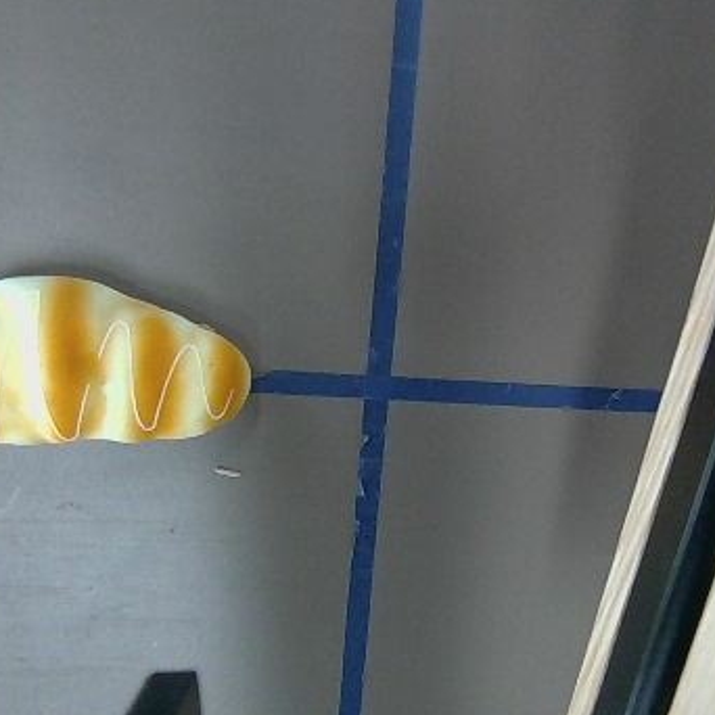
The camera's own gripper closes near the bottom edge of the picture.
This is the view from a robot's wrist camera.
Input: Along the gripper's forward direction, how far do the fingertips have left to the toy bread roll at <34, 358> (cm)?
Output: 16.7 cm
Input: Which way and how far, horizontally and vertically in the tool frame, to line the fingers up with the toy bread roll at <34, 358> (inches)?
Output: left: 5.6 in; up: 1.4 in
